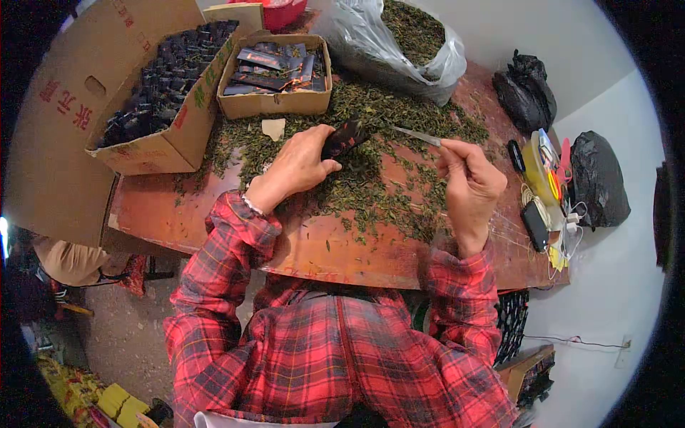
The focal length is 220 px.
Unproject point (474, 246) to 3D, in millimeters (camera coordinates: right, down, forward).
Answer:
(180, 40, 241)

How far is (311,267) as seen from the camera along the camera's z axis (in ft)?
1.18

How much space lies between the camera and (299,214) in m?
0.37

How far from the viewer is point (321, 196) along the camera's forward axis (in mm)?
384

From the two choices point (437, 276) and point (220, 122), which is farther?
point (220, 122)

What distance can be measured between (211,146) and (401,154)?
0.39 m

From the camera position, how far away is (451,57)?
340mm

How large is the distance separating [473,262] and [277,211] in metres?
0.31

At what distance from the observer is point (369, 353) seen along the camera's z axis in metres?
0.24

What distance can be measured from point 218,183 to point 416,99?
1.462ft

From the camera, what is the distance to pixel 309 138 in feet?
0.98

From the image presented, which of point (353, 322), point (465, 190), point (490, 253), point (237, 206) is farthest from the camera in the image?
point (490, 253)

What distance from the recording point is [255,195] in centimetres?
27.0

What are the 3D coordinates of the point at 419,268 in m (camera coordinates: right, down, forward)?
(0.162, 0.102, 0.394)

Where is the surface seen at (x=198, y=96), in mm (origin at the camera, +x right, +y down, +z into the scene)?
(-234, -203, 276)

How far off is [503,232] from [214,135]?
2.339 feet

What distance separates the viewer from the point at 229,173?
1.192 ft

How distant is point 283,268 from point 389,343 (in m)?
0.21

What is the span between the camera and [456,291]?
0.28m

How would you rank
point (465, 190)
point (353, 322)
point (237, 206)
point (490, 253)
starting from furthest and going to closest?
point (490, 253) > point (353, 322) > point (237, 206) > point (465, 190)

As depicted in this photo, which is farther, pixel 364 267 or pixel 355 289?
pixel 355 289

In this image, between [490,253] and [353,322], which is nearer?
[353,322]

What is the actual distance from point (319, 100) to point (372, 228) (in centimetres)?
25.8
